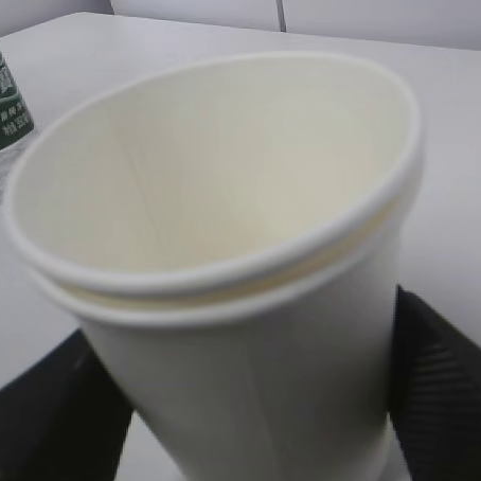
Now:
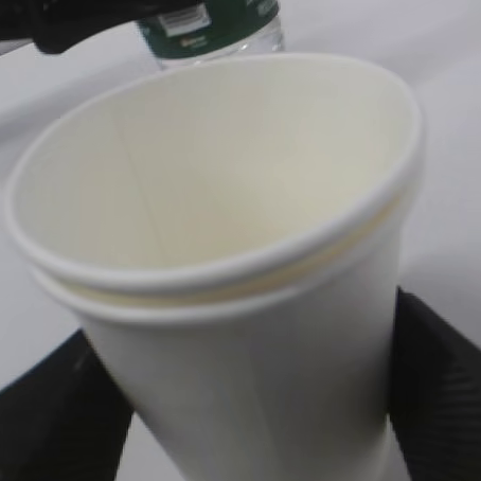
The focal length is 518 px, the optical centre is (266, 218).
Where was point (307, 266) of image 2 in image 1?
moved
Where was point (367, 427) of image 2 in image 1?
on the gripper
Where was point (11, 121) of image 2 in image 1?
out of view
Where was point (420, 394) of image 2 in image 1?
on the gripper
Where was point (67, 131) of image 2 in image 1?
moved
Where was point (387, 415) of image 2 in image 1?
on the gripper
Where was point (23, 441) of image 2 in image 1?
on the gripper
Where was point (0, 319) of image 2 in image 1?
out of view
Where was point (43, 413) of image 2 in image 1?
on the gripper
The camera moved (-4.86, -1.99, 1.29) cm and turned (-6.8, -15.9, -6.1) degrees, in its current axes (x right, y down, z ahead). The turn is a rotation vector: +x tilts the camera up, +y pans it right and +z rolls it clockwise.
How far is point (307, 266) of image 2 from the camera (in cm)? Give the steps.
Same point in image 1: it moved, so can't triangulate
Estimated depth: about 6.8 cm
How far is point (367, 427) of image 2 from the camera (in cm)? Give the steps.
Same point in image 1: it moves with the camera, so can't triangulate
Estimated depth: about 10.7 cm
